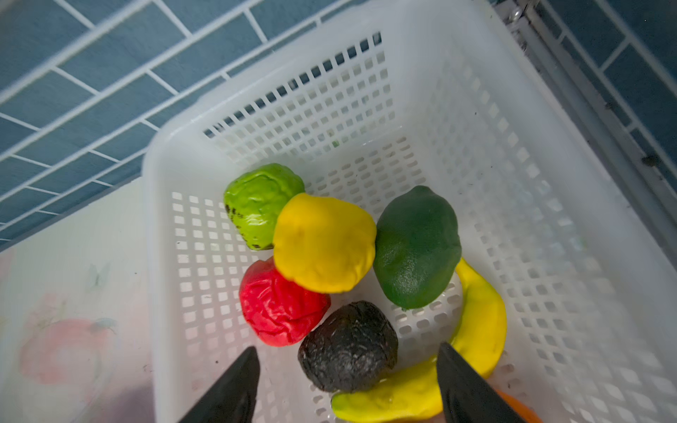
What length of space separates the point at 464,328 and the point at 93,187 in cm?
55.2

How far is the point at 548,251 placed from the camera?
141mm

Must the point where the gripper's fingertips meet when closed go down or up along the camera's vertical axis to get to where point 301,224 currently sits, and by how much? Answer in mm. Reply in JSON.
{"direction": "up", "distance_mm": 47}

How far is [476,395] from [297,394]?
0.641 ft

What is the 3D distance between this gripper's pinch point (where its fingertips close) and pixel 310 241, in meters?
0.07

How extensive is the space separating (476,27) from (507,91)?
1.75 inches

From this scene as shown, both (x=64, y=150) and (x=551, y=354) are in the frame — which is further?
(x=64, y=150)

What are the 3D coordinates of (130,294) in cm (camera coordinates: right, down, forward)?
(-27.8, 9.3, 31.4)

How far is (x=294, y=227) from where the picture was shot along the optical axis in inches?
5.96

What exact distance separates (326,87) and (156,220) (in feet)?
0.55

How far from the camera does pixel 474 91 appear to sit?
0.518 feet

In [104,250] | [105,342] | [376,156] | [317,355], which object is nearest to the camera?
[317,355]

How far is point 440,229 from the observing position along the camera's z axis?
15.9cm

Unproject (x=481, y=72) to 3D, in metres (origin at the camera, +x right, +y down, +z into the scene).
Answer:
(0.087, -0.085, 0.147)

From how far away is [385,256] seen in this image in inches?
6.44

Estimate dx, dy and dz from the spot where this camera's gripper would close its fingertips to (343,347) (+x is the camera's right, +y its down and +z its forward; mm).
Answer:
(2, 33, 70)

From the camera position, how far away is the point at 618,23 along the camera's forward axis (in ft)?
0.74

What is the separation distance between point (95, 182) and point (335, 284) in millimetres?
468

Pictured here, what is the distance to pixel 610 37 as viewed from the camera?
237mm

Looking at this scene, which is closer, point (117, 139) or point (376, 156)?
point (376, 156)

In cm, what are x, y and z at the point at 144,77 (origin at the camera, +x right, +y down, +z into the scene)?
(-22.5, -15.0, 27.1)

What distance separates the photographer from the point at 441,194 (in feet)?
0.75

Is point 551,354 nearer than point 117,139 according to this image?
Yes

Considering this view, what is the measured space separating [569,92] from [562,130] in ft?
0.70

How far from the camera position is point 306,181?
0.27 m

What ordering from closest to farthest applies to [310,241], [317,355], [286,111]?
[310,241] < [317,355] < [286,111]

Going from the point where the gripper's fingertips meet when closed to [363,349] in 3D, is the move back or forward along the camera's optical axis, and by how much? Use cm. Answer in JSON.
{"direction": "forward", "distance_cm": 6.8}
